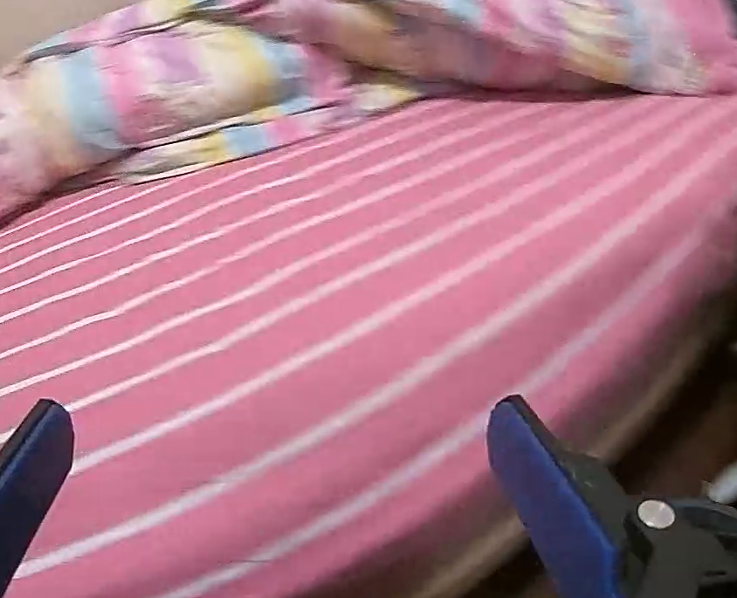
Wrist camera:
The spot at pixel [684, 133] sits 0.73 metres from the camera.
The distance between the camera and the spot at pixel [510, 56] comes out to 0.85 metres.
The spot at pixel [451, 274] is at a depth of 0.52 metres.
